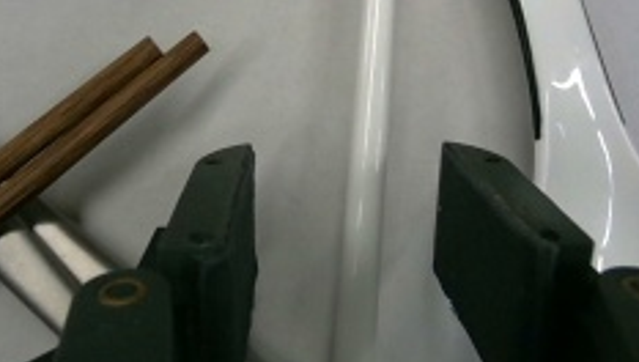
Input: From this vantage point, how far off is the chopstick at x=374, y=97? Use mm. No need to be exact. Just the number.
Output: 126
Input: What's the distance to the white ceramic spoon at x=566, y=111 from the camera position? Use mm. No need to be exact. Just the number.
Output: 117
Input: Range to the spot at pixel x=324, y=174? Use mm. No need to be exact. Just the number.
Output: 123
